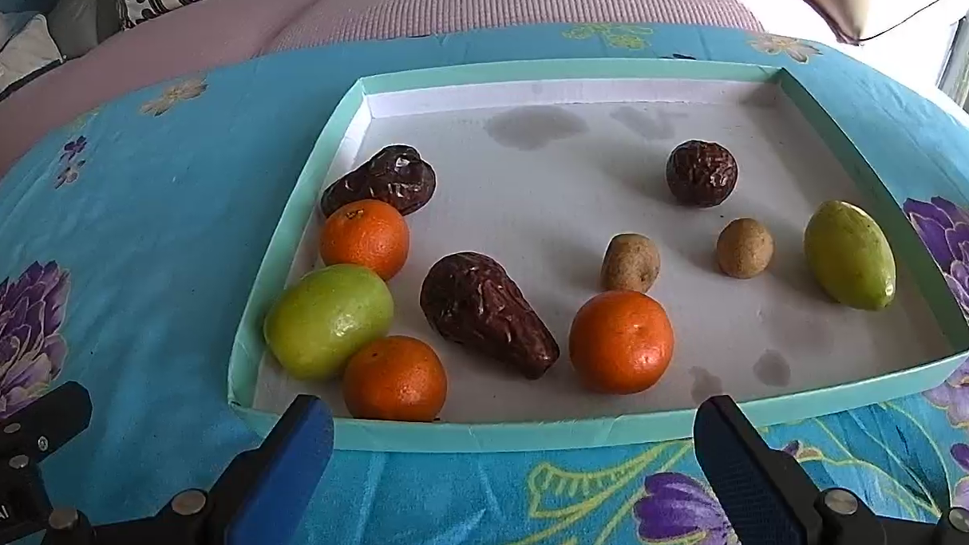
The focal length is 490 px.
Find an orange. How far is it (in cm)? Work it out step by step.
Pixel: (621, 332)
Endpoints: (568, 342), (674, 342)
Apparent size = 674 - 568 = 106 px
Real size ≈ 3.6 cm
Distance from the camera = focal length · real size / apparent size = 490 · 3.6 / 106 = 16.6 cm
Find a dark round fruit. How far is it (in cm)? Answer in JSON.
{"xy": [701, 170], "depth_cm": 21.1}
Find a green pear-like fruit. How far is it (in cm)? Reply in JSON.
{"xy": [847, 249], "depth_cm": 16.7}
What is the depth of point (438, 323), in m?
0.175
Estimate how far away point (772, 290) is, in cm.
19.5
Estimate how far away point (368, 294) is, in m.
0.173
